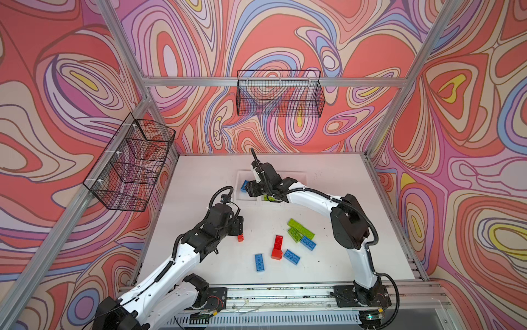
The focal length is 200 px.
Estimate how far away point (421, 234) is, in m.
0.866
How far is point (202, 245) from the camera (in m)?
0.546
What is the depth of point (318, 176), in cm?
113.1
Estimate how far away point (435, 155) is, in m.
0.788
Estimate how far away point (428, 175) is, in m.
0.823
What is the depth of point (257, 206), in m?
0.969
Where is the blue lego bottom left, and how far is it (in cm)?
(260, 262), 81.3 cm
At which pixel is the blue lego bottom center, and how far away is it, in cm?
(294, 258), 82.4 cm
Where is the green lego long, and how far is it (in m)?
(303, 231), 0.920 m
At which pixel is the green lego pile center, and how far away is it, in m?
(296, 236), 0.888 m
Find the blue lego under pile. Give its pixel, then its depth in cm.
(307, 242), 87.1 cm
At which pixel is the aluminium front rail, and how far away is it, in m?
(437, 304), 0.744 m
